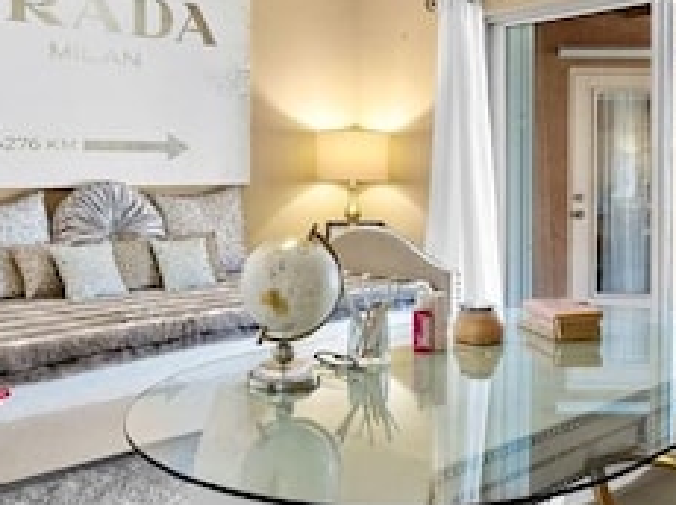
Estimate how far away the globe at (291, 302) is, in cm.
191.9
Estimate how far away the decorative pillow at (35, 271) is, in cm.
340.1
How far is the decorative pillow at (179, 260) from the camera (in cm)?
375.8
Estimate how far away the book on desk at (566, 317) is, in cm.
242.6
